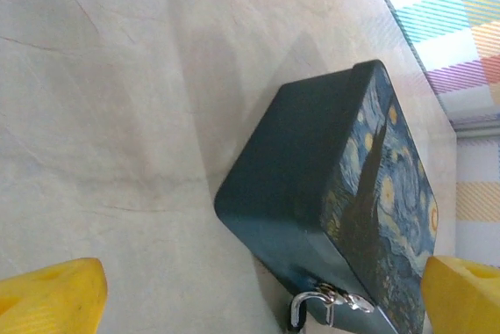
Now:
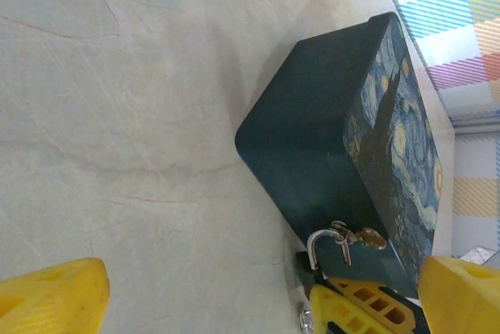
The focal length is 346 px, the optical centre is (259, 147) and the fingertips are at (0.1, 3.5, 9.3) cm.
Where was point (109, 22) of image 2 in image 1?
[90, 34]
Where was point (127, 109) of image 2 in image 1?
[109, 120]
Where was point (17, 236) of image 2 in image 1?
out of view
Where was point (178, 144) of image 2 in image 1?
[162, 153]
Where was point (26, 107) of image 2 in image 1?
[3, 119]
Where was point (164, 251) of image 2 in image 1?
[148, 261]
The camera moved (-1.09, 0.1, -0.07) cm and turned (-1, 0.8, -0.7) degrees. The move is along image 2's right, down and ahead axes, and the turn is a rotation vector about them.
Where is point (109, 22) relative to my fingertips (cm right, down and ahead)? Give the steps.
Same point in image 1: (90, 34)
Lens distortion: small
With the camera's turn undone = (90, 34) rotated by (1, -0.8, 0.7) degrees = (84, 24)
Shift in x = 84 - 109 = -25 px
Pixels from centre = 84 - 259 = -175 px
Depth = (focal length · move right - pixels from centre · move ahead) / shift = (346 · (-1.09) - (-175) · (-0.07)) / (-25) = (-377.14 - 12.25) / (-25) = -389.39 / (-25) = 15.6 cm
Right of the camera ≈ -6.9 cm
Down from the camera ≈ -5.7 cm
Offset = (right, down, depth) - fingertips = (-6.9, -5.7, 15.6) - (0.1, 3.5, 9.3) = (-7.0, -9.2, 6.3) cm
Is that point where the fingertips would close? no
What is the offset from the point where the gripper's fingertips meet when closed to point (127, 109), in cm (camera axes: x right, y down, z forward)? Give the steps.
Same point in image 1: (109, 120)
Lens distortion: small
With the camera's turn undone = (109, 120) rotated by (1, -0.8, 0.7) degrees = (103, 112)
Shift in x = 103 - 127 = -24 px
Pixels from centre = 103 - 259 = -156 px
Depth = (focal length · move right - pixels from centre · move ahead) / shift = (346 · (-1.09) - (-156) · (-0.07)) / (-24) = (-377.14 - 10.92) / (-24) = -388.06 / (-24) = 16.2 cm
Right of the camera = (x - centre x) · depth / focal length = (127 - 259) · 16.2 / 346 = -6.2 cm
Down from the camera = (y - centre y) · depth / focal length = (109 - 147) · 16.2 / 346 = -1.8 cm
Offset = (right, down, depth) - fingertips = (-6.2, -1.8, 16.2) - (0.1, 3.5, 9.3) = (-6.3, -5.3, 6.9) cm
Is that point where the fingertips would close? no
